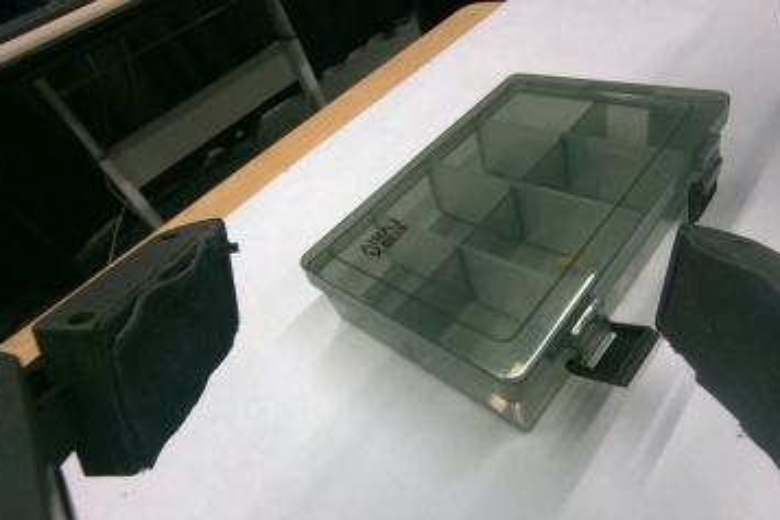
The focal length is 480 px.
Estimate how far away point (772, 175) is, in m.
0.255
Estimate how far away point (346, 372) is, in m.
0.243
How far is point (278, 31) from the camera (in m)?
1.661
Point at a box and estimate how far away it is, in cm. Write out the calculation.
Position in the image: (518, 232)
Edges: (415, 362), (724, 92)
Size in the image = √((724 - 415)² + (362 - 92)²) = 410 px
Physical size ≈ 20.7 cm
Depth = focal length × physical size / size in the image = 480 × 20.7 / 410 = 24.2 cm
